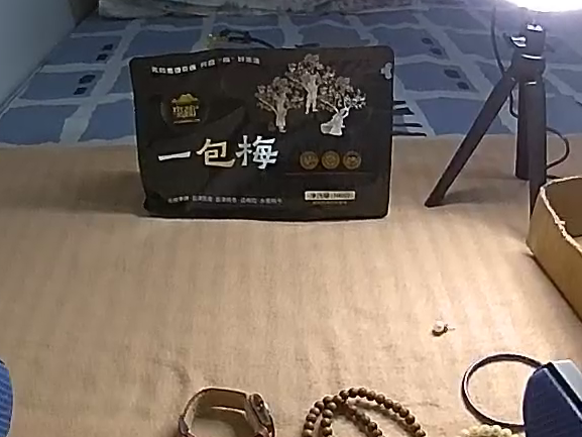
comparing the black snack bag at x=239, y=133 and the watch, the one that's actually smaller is the watch.
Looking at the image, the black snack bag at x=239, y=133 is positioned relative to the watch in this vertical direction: up.
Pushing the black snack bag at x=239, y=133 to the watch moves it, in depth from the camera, closer
